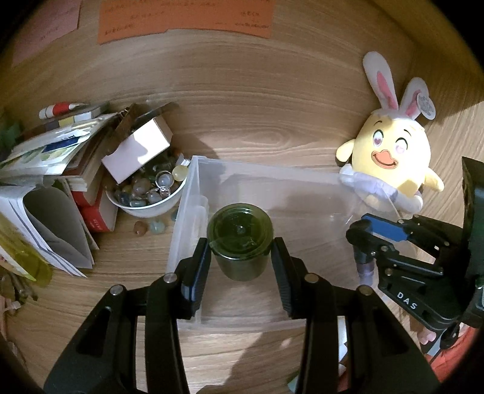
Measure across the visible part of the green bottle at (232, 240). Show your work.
Real size ≈ 4.0 cm
Endpoints: (207, 235), (270, 248)
Size in pixels = √((270 − 207)² + (248 − 235)²) = 64 px
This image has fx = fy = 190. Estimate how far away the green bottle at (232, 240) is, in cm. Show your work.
Depth = focal length × real size / size in pixels = 190 × 4.0 / 64 = 11.9 cm
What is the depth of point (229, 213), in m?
0.122
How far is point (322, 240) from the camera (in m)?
0.229
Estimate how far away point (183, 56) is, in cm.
16.1
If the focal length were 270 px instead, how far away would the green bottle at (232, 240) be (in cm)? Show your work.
Depth = focal length × real size / size in pixels = 270 × 4.0 / 64 = 16.9 cm
